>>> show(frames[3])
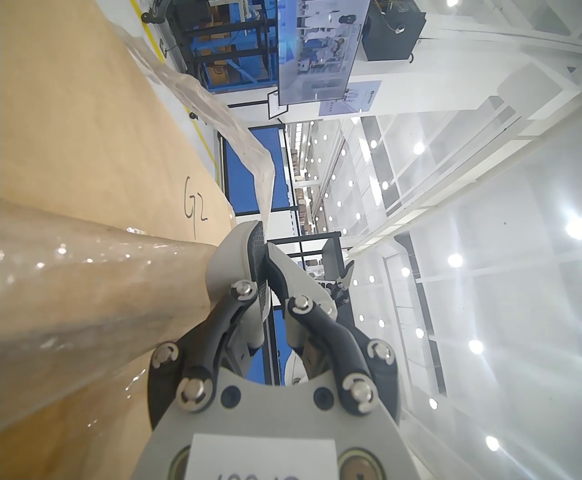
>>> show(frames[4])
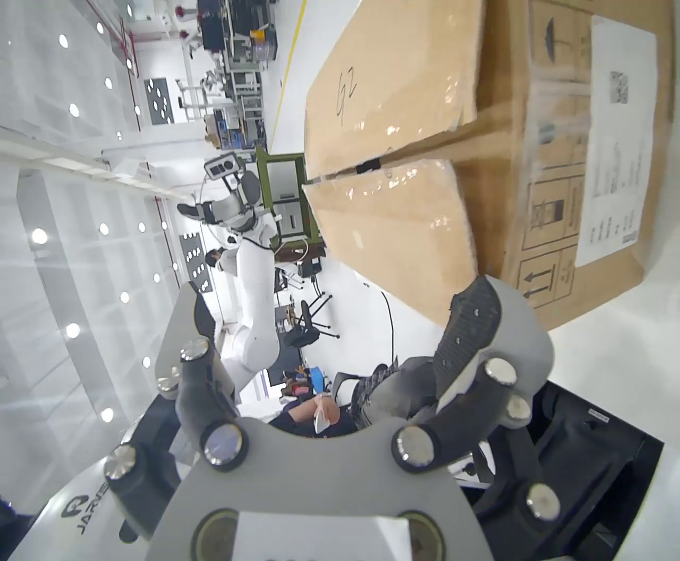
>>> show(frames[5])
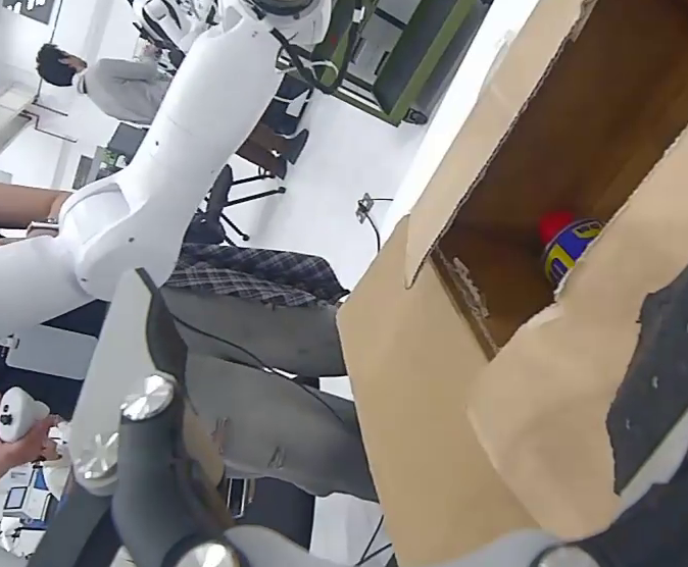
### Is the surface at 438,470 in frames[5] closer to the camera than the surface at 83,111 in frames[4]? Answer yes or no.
Yes.

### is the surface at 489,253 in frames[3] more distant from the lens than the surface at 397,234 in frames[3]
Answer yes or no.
No.

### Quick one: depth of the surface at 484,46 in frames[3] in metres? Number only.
2.85

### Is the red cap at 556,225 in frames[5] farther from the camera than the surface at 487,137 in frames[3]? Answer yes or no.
No.

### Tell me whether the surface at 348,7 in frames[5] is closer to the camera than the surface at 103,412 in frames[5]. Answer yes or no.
No.

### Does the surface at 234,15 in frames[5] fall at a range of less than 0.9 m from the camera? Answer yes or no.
Yes.

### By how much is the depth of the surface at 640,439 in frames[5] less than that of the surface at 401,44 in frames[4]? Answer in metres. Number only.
0.06

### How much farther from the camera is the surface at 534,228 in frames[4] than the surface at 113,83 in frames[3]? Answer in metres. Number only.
0.03

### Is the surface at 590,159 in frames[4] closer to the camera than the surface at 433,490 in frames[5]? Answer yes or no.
Yes.

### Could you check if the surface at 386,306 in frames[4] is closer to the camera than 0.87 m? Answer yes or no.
No.

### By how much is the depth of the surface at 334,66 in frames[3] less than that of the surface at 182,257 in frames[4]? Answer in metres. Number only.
4.33

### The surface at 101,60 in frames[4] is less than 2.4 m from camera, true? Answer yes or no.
No.

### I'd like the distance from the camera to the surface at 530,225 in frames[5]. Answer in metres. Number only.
0.40

